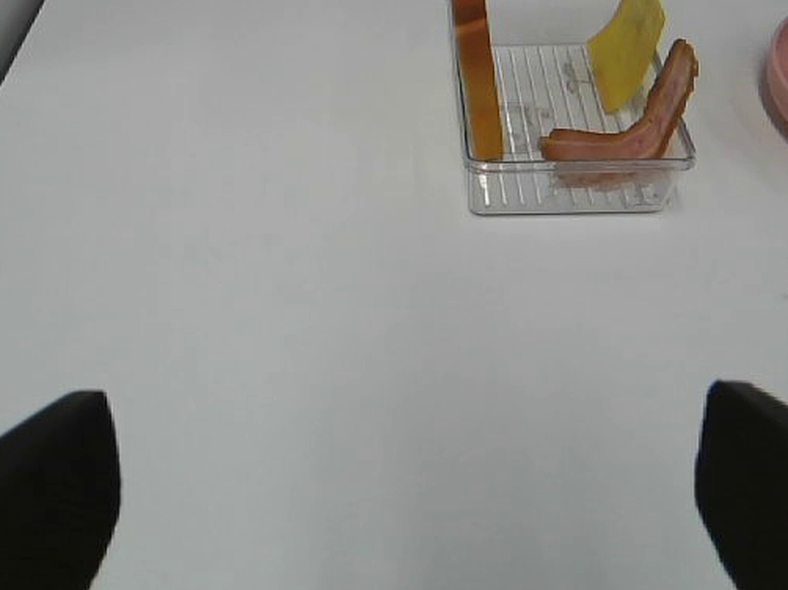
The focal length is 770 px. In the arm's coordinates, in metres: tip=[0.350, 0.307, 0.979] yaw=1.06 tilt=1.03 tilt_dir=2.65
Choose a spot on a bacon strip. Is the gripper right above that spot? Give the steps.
Bacon strip: at (645, 142)
Going straight down, the gripper lands: below the image
Error right in the image ≈ 0.153 m
Error up in the image ≈ 0.302 m
Image right, in the arm's axes = (cos(yaw), sin(yaw)) = (cos(1.06), sin(1.06)) = (0.489, 0.872)
Image up, in the arm's axes = (-sin(yaw), cos(yaw)) = (-0.872, 0.489)
Move = error right × image right + error up × image up = 0.153 × (0.489, 0.872) + 0.302 × (-0.872, 0.489) = (-0.189, 0.281) m
Goal = tip + move = (0.350, 0.307) + (-0.189, 0.281) = (0.161, 0.588) m
Distance to move = √((-0.189)² + 0.281²) = 0.339 m
Lined up (within 0.02 m)? 0.339 ≥ 0.02, so no
